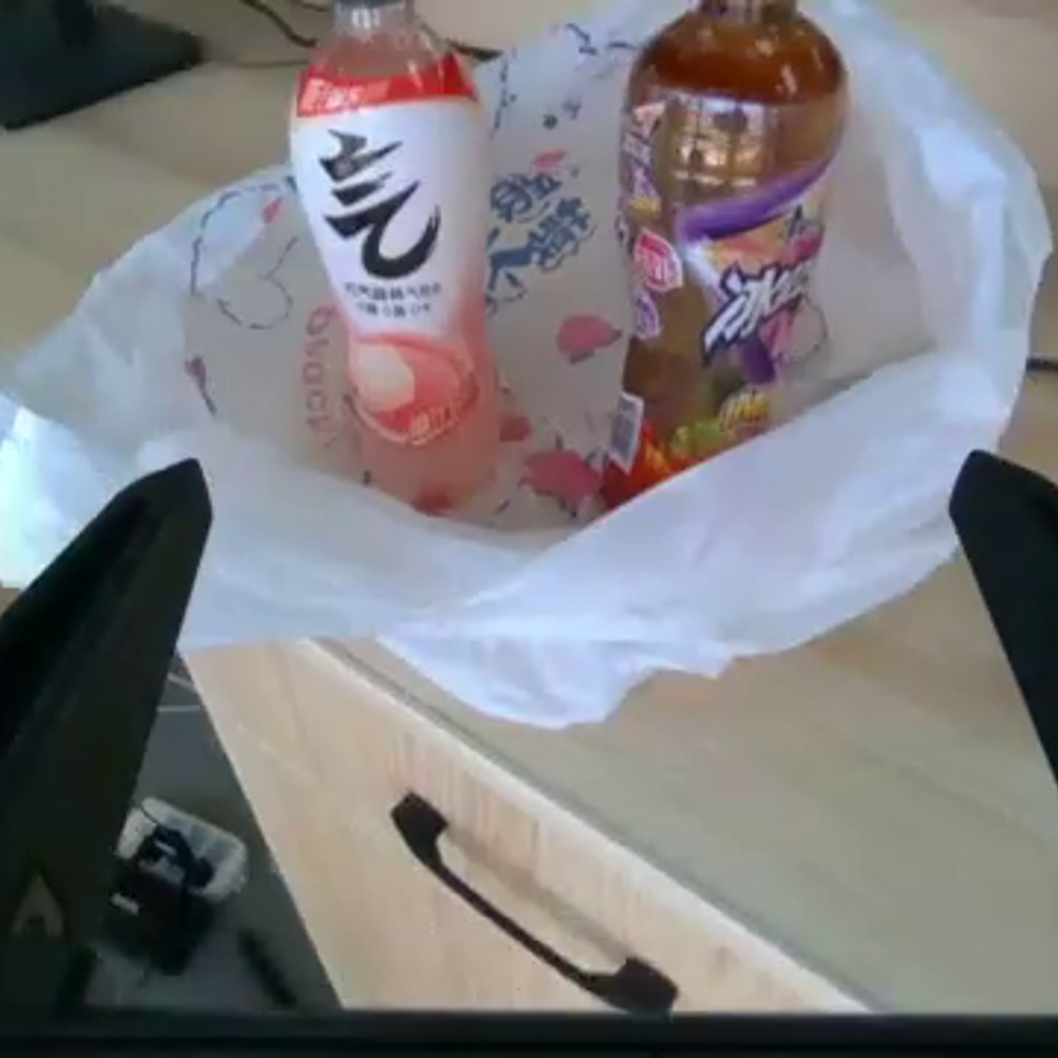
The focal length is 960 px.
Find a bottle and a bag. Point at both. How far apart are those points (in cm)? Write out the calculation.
Bottle: at (739, 74), depth ≈ 24.5 cm
Bag: at (542, 598), depth ≈ 28.1 cm
Difference across the image ≈ 14.6 cm
Depth difference = 28.1 − 24.5 = 3.6 cm
Total distance = √(difference across the image² + depth difference²) = √(14.6² + 3.6²) = 15.0 cm
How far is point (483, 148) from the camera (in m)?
0.30
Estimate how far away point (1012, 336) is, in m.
0.27
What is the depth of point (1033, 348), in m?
0.47
